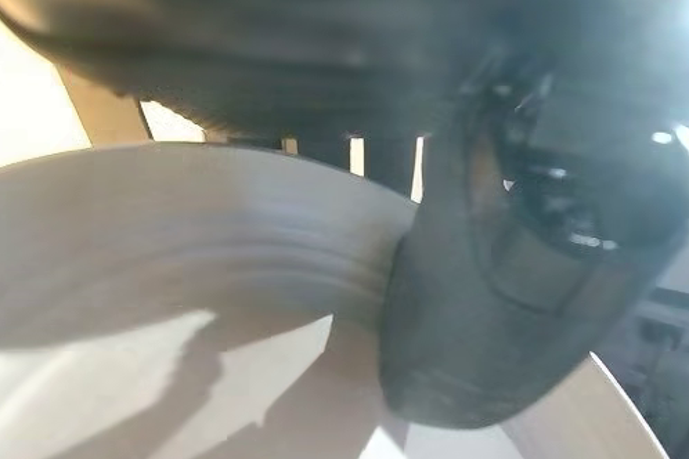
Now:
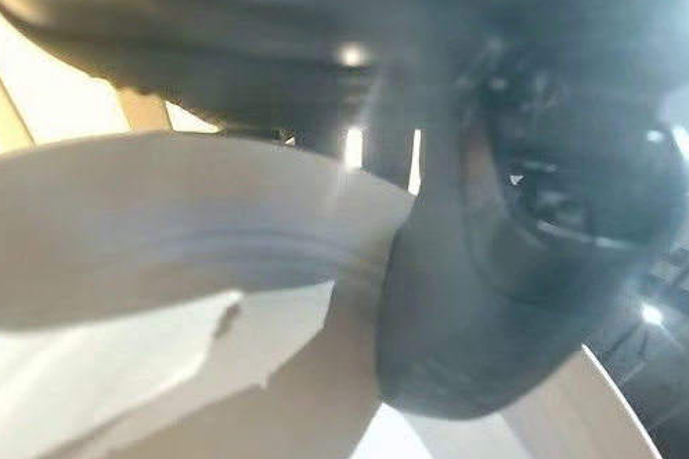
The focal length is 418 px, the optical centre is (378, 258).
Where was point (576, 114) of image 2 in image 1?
moved
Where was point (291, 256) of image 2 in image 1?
moved
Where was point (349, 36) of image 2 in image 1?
moved
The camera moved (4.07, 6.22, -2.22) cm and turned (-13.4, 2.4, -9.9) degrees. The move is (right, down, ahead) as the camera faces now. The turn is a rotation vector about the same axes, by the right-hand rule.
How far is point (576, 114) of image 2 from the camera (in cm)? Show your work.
In image 1: it moved, so can't triangulate
Depth by eye ≈ 4.3 cm
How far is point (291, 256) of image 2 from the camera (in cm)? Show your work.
In image 1: it moved, so can't triangulate
Depth by eye ≈ 8.2 cm
